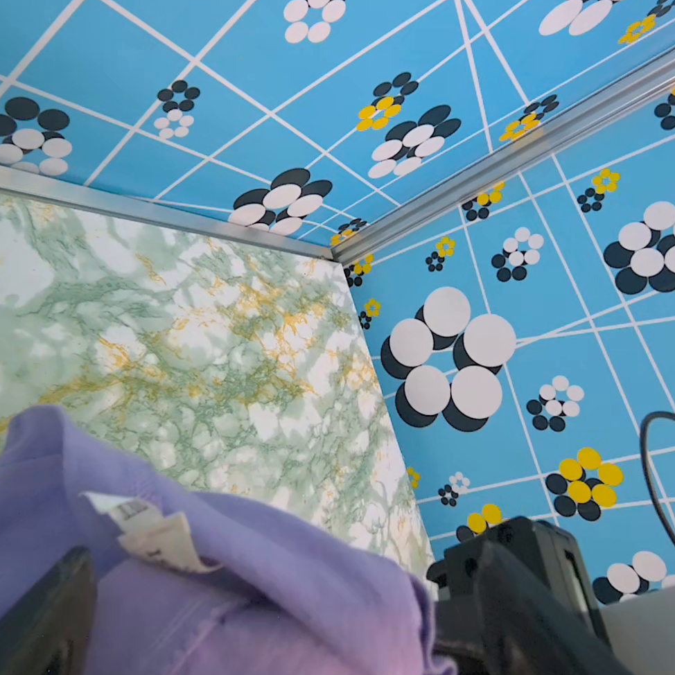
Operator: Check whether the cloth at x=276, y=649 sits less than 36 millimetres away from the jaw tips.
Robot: Yes.
